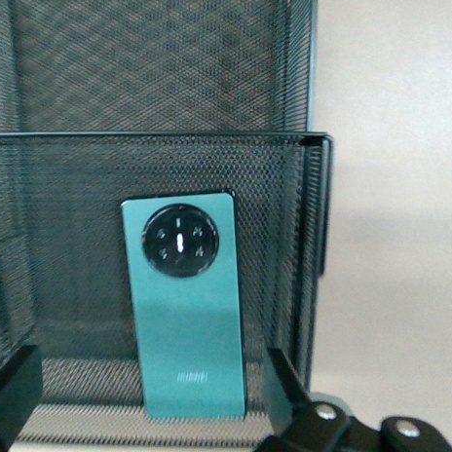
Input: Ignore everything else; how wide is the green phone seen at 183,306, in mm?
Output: 69 mm
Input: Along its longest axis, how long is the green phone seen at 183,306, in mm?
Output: 153 mm
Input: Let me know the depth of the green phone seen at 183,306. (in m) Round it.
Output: 0.24 m
